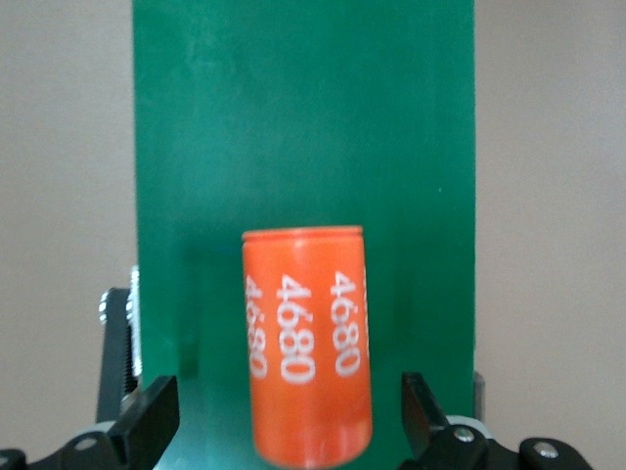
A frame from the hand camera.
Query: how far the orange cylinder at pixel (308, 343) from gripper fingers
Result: 49 mm in a straight line.
